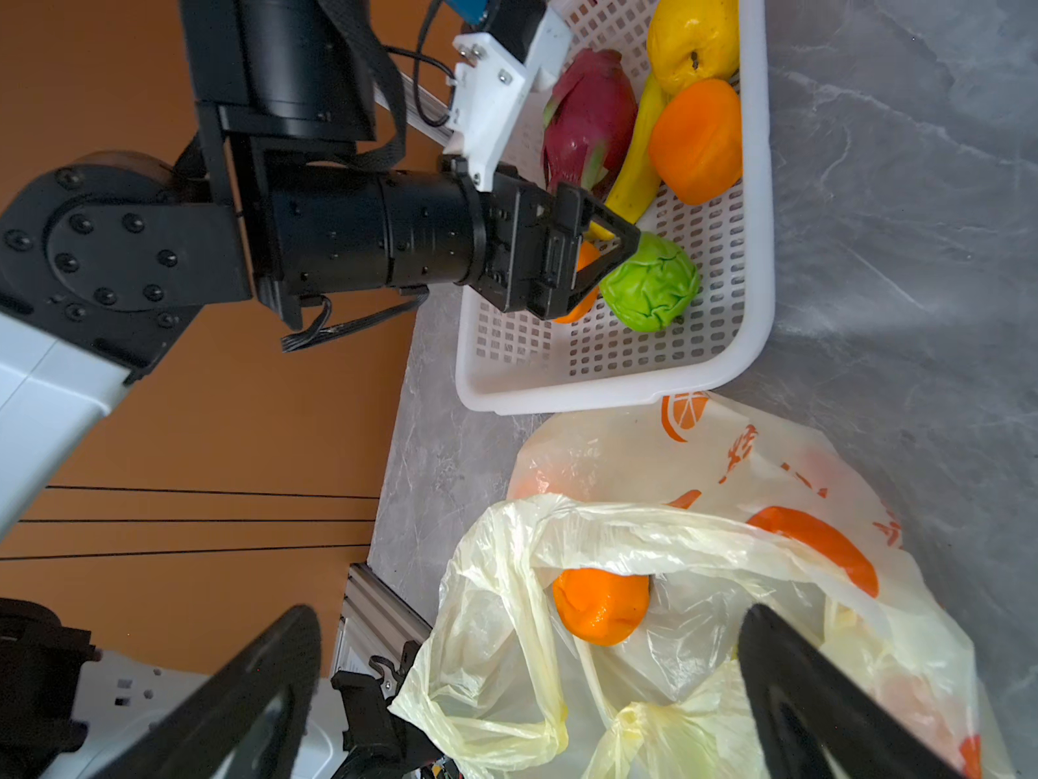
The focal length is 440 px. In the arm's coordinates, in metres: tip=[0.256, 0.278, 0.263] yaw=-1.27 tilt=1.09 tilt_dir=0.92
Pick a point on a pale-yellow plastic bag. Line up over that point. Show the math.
Pale-yellow plastic bag: pixel (777, 531)
Going straight down, the gripper lands at: (838, 570)
Error right in the image ≈ 0.020 m (as if seen from straight overhead; perspective puts the point's pixel left of the landing spot)
Error up in the image ≈ 0.019 m
Image right, in the arm's axes = (cos(yaw), sin(yaw)) = (cos(-1.27), sin(-1.27)) = (0.296, -0.955)
Image up, in the arm's axes = (-sin(yaw), cos(yaw)) = (0.955, 0.296)
Move = error right * image right + error up * image up = 0.020 * (0.296, -0.955) + 0.019 * (0.955, 0.296) = (0.024, -0.013) m
Target = tip + move = (0.256, 0.278) + (0.024, -0.013) = (0.280, 0.265) m
Distance to move = sqrt(0.024^2 + (-0.013)^2) = 0.027 m
Lined up before the move (within 0.02 m)? 0.027 >= 0.02, so no
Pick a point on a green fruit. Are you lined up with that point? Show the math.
Green fruit: pixel (652, 287)
Going straight down, the gripper lands at: (838, 570)
Error right in the image ≈ -0.059 m
Error up in the image ≈ 0.173 m
Image right, in the arm's axes = (cos(yaw), sin(yaw)) = (cos(-1.27), sin(-1.27)) = (0.296, -0.955)
Image up, in the arm's axes = (-sin(yaw), cos(yaw)) = (0.955, 0.296)
Move = error right * image right + error up * image up = -0.059 * (0.296, -0.955) + 0.173 * (0.955, 0.296) = (0.148, 0.108) m
Target = tip + move = (0.256, 0.278) + (0.148, 0.108) = (0.404, 0.386) m
Distance to move = sqrt(0.148^2 + 0.108^2) = 0.183 m
Lined up (within 0.02 m)? 0.183 >= 0.02, so no
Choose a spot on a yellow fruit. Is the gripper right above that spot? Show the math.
Yellow fruit: pixel (695, 30)
Going straight down, the gripper lands at: (838, 570)
Error right in the image ≈ 0.000 m
Error up in the image ≈ 0.347 m
Image right, in the arm's axes = (cos(yaw), sin(yaw)) = (cos(-1.27), sin(-1.27)) = (0.296, -0.955)
Image up, in the arm's axes = (-sin(yaw), cos(yaw)) = (0.955, 0.296)
Move = error right * image right + error up * image up = 0.000 * (0.296, -0.955) + 0.347 * (0.955, 0.296) = (0.331, 0.103) m
Target = tip + move = (0.256, 0.278) + (0.331, 0.103) = (0.587, 0.381) m
Distance to move = sqrt(0.331^2 + 0.103^2) = 0.347 m
Lined up (within 0.02 m)? 0.347 >= 0.02, so no
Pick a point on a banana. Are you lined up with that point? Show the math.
Banana: pixel (634, 190)
Going straight down, the gripper lands at: (838, 570)
Error right in the image ≈ -0.082 m
Error up in the image ≈ 0.283 m
Image right, in the arm's axes = (cos(yaw), sin(yaw)) = (cos(-1.27), sin(-1.27)) = (0.296, -0.955)
Image up, in the arm's axes = (-sin(yaw), cos(yaw)) = (0.955, 0.296)
Move = error right * image right + error up * image up = -0.082 * (0.296, -0.955) + 0.283 * (0.955, 0.296) = (0.246, 0.162) m
Target = tip + move = (0.256, 0.278) + (0.246, 0.162) = (0.502, 0.440) m
Distance to move = sqrt(0.246^2 + 0.162^2) = 0.295 m
Lined up (within 0.02 m)? 0.295 >= 0.02, so no
